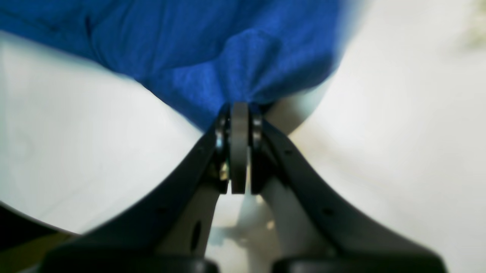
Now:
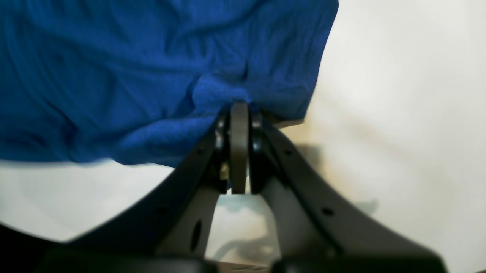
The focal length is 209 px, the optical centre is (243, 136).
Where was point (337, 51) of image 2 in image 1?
[355, 90]
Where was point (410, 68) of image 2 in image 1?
[414, 114]
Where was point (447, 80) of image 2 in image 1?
[445, 129]
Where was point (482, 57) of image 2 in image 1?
[474, 114]
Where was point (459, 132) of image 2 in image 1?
[453, 175]
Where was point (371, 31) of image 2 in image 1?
[384, 78]
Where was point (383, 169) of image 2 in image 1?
[385, 200]
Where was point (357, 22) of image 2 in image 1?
[373, 70]
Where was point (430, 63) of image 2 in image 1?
[431, 112]
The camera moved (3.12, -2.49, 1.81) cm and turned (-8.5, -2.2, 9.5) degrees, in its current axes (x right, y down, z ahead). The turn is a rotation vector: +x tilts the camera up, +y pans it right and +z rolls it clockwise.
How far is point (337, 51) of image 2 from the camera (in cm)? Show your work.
Same point in image 1: (355, 90)
Lens distortion: small
Corrected for the turn = (355, 90) rotated by (8.5, 2.2, -9.5) degrees = (359, 34)
Disparity in x = 359 - 337 = 22 px
Pixels from centre = 359 - 243 = 116 px
Depth = (focal length · move right - pixels from centre · move ahead) / disparity = (209 · 3.12 - 116 · 1.81) / 22 = (652.08 - 209.96) / 22 = 442.12 / 22 = 20.1 cm
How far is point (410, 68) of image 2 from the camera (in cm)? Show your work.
Same point in image 1: (414, 114)
Lens distortion: small
Corrected for the turn = (414, 114) rotated by (8.5, 2.2, -9.5) degrees = (426, 50)
Disparity in y = 50 - 68 = -18 px
Pixels from centre = 50 - 136 = -86 px
Depth = (focal length · move down - pixels from centre · move ahead) / disparity = (209 · (-2.49) - (-86) · 1.81) / (-18) = (-520.41 - (-155.66)) / (-18) = -364.75 / (-18) = 20.3 cm
